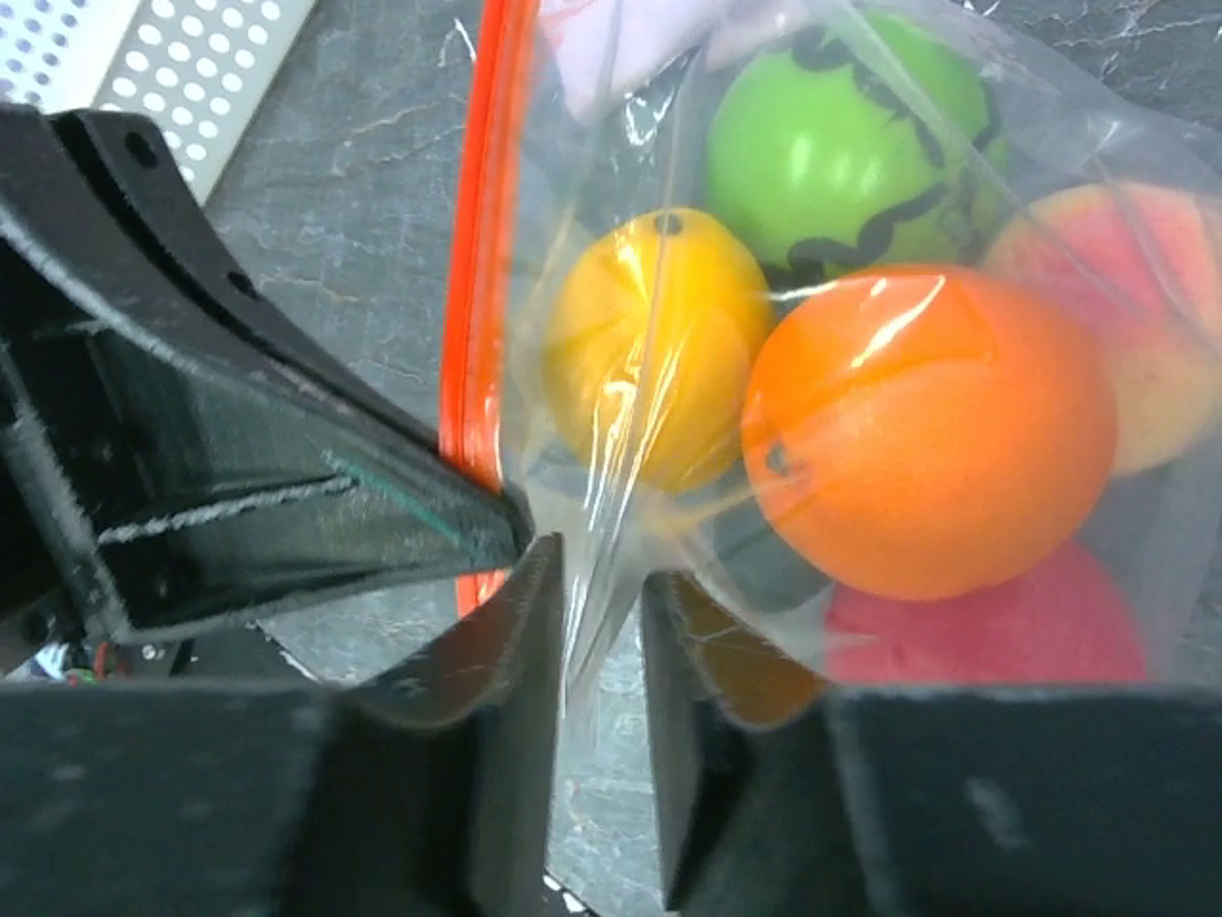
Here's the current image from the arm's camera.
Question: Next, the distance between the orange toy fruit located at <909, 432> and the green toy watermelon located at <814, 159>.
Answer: About 9 cm.

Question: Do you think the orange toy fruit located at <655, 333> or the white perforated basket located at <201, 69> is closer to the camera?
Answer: The orange toy fruit.

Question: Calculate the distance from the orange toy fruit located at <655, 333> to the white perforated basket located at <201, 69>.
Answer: About 37 cm.

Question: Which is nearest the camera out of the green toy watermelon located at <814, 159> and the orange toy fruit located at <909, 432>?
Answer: The orange toy fruit.

